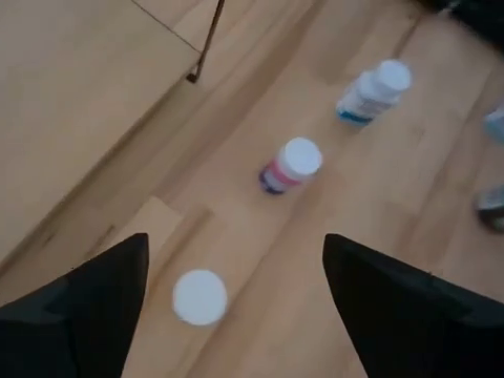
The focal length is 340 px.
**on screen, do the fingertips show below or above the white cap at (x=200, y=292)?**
Above

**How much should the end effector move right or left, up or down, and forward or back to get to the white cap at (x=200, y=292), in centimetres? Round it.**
Left 2 cm, down 12 cm, forward 14 cm

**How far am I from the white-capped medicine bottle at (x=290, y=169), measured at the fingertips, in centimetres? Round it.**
Approx. 23 cm

